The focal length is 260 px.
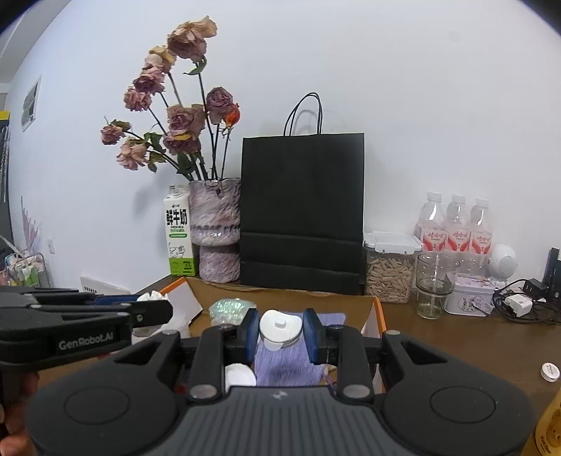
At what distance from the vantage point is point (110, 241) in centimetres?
87.1

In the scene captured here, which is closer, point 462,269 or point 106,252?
point 462,269

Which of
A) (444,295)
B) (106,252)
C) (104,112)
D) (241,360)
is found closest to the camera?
(241,360)

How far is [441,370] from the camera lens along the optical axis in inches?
2.24

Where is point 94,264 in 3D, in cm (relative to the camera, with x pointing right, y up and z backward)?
(-84.6, -5.2, -95.7)

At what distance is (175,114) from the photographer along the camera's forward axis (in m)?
0.41

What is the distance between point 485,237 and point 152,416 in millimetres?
622

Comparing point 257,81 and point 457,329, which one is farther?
point 257,81

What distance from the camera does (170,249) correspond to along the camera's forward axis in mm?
635

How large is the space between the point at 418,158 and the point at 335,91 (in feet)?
0.80

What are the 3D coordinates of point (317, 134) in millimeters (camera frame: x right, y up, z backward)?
(69, 223, -453)

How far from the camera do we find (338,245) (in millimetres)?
487

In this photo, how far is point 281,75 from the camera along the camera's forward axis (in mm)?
529

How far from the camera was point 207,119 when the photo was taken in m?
0.44

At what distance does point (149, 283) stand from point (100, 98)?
0.79 m

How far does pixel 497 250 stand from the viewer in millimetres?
440

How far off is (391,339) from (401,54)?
0.65 meters

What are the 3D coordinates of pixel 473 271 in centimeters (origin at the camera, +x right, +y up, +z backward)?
(42.1, -4.0, -45.7)

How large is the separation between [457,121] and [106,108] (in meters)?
1.14

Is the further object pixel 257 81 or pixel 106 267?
pixel 106 267

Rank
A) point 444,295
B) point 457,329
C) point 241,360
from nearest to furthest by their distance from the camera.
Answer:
point 241,360, point 457,329, point 444,295

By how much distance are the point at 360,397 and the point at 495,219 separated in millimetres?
646

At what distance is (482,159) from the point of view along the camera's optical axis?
1.435 feet
